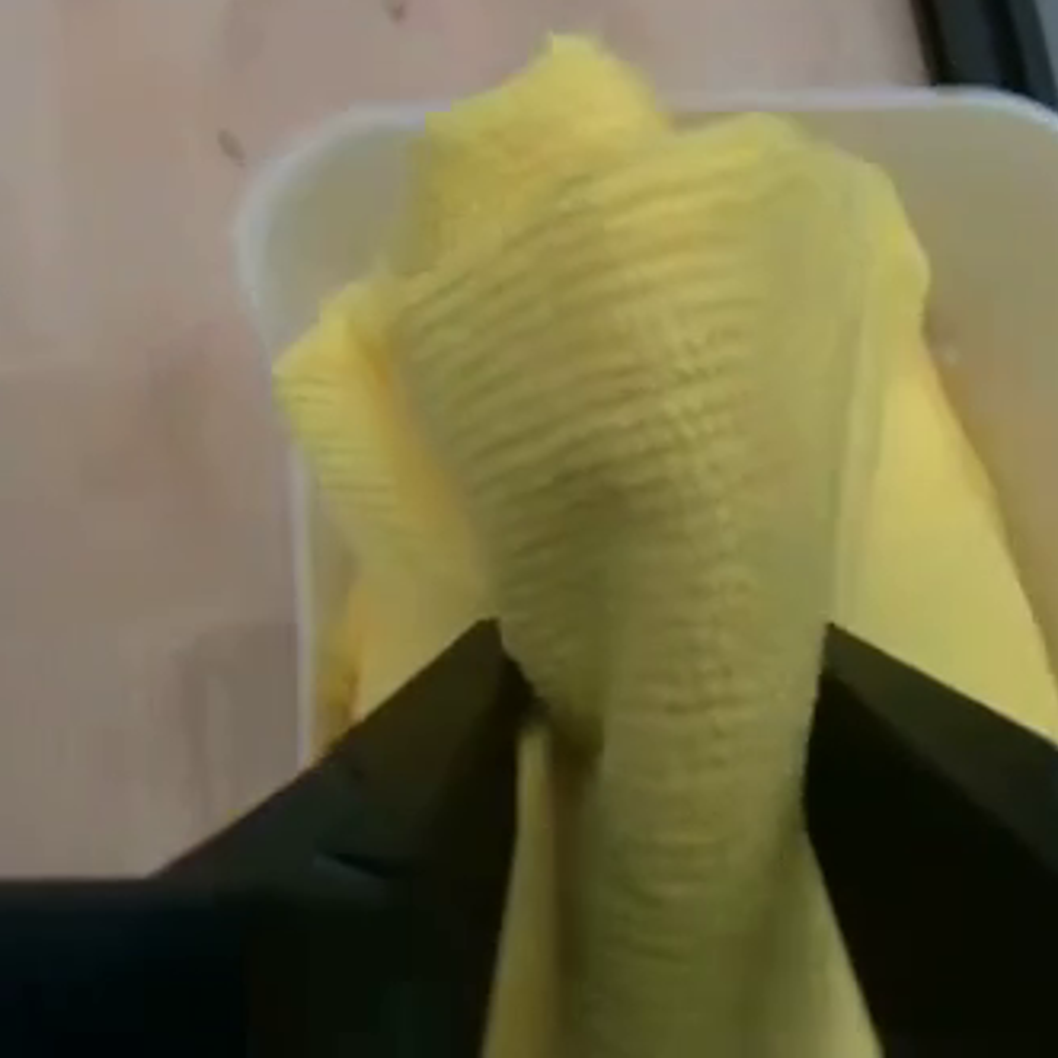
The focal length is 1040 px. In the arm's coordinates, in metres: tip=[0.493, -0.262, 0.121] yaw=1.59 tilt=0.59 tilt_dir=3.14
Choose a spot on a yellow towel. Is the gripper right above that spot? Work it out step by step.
Yellow towel: at (650, 660)
Going straight down, the gripper lands at: (658, 664)
Error right in the picture ≈ -0.004 m
Error up in the picture ≈ -0.001 m
Picture right, in the arm's axes = (cos(yaw), sin(yaw)) = (cos(1.59), sin(1.59)) = (-0.019, 1.000)
Picture up, in the arm's axes = (-sin(yaw), cos(yaw)) = (-1.000, -0.019)
Move = error right × picture right + error up × picture up = -0.004 × (-0.019, 1.000) + (-0.001) × (-1.000, -0.019) = (0.001, -0.004) m
New position = tip + move = (0.493, -0.262) + (0.001, -0.004) = (0.494, -0.266) m
Length of the move = √(0.001² + (-0.004)²) = 0.004 m
Lined up (within 0.02 m)? 0.004 < 0.02, so yes
